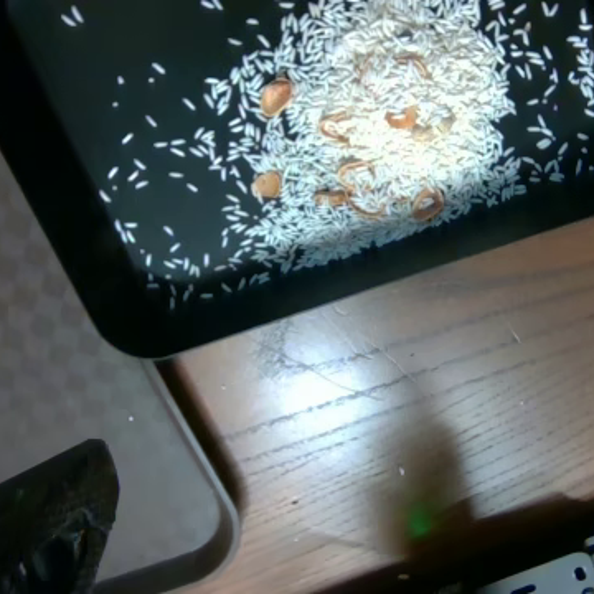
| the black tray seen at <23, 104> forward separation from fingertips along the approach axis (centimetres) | 18 |
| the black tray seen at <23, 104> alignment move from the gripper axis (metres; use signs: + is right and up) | [-0.16, 0.05] |
